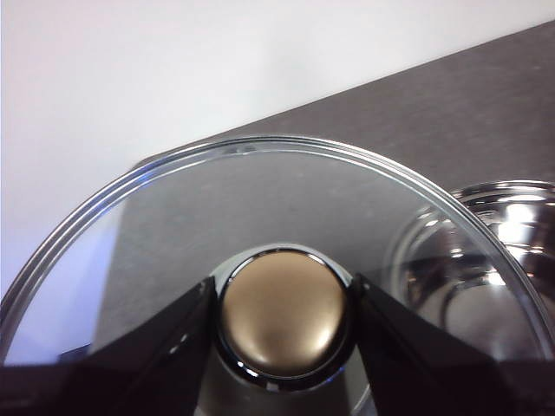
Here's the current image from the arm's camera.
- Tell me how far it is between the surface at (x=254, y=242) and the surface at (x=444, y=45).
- 0.566 metres
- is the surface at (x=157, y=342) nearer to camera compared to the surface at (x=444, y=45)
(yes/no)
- Yes
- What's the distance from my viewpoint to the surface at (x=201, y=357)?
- 0.108 metres
